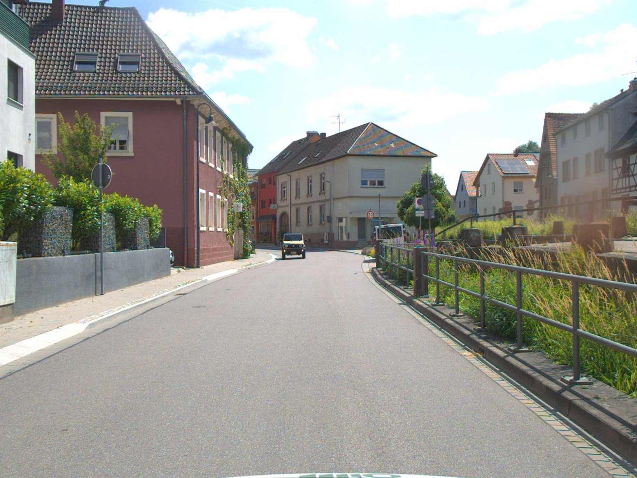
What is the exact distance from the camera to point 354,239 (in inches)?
2475

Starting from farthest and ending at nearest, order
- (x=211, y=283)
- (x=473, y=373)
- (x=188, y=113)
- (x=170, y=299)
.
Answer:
(x=188, y=113), (x=211, y=283), (x=170, y=299), (x=473, y=373)

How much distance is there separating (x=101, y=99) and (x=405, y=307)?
1948cm

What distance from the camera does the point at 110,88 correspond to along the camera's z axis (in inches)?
1117

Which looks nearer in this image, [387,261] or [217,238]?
[387,261]

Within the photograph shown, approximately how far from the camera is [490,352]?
838cm

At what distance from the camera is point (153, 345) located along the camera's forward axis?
28.9 ft

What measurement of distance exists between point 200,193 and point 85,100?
6369mm

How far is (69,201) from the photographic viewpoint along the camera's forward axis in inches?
568

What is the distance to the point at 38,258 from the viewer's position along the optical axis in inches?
492

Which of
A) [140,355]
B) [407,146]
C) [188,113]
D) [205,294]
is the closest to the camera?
[140,355]

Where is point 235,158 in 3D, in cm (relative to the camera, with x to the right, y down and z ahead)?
(-517, -478, 3996)

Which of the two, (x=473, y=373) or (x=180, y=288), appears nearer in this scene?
(x=473, y=373)

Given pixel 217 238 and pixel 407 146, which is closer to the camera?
pixel 217 238

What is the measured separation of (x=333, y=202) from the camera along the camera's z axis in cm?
6599

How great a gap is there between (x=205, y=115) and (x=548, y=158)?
4296 cm

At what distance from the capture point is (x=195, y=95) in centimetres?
2840

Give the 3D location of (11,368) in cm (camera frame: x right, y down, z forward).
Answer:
(-352, 141, 735)

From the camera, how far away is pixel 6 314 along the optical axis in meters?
10.5

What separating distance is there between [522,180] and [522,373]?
75.5 m

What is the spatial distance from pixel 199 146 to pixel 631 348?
26.3 metres

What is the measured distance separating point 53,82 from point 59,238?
55.5ft

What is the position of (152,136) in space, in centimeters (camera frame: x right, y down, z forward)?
(-741, -436, 2862)
